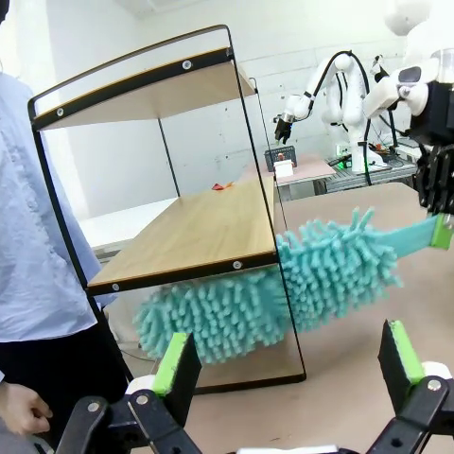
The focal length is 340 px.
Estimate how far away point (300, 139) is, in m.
3.367
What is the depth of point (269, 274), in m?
0.323
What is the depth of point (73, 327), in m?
0.535
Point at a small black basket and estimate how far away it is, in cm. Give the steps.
Location: (287, 151)
Endpoints: (266, 161), (295, 155)
Apparent size = sqrt((295 - 266)^2 + (161 - 155)^2) = 30 px
Real size ≈ 19.7 cm
Distance = focal length * real size / apparent size = 340 * 19.7 / 30 = 223.3 cm
